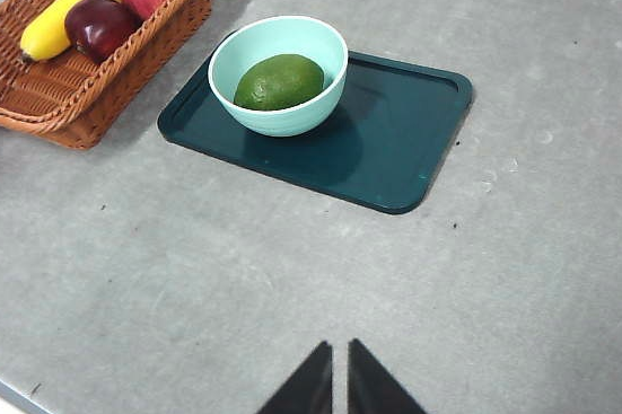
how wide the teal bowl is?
0.114 meters.

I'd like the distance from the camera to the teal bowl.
0.405 meters.

